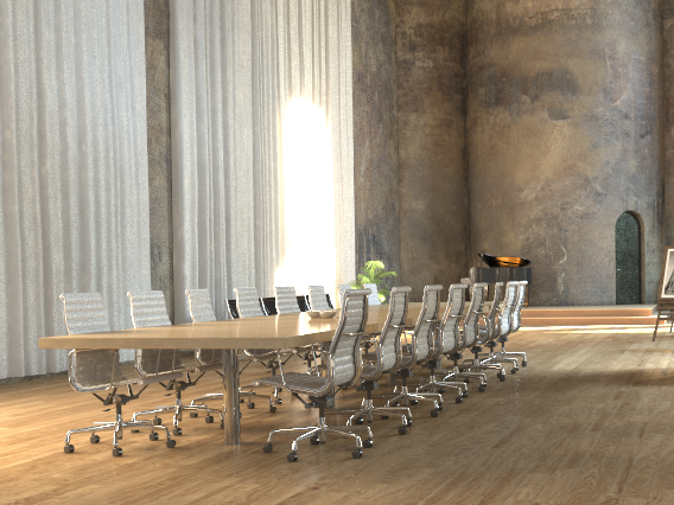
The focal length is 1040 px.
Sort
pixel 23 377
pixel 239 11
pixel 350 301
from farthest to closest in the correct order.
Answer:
1. pixel 239 11
2. pixel 23 377
3. pixel 350 301

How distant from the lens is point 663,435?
6738mm

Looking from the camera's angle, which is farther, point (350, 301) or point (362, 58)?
point (362, 58)

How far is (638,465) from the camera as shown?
5714 mm

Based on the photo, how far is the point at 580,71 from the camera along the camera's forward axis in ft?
81.0

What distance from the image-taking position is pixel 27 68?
11996 mm

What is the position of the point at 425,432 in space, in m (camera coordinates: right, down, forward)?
(0.62, 1.26, 7.22)

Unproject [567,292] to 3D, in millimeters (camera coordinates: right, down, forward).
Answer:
(5532, 951, 24635)

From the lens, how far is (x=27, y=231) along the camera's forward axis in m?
11.8

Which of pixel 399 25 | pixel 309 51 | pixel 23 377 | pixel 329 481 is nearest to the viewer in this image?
pixel 329 481

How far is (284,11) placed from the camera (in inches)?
750

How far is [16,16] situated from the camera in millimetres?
11846

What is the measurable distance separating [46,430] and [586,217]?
18747mm

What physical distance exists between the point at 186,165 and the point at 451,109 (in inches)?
508

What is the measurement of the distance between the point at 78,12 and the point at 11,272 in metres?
3.39

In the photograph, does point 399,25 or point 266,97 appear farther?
point 399,25

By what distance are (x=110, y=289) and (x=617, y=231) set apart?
49.3 feet

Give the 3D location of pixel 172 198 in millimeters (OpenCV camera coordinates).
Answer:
(-2345, -763, 15303)

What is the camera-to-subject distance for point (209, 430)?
299 inches

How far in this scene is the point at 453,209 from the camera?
26.9 m

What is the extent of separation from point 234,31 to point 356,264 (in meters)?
7.37

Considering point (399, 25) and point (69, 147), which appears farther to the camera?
point (399, 25)

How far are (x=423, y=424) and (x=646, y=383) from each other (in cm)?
342
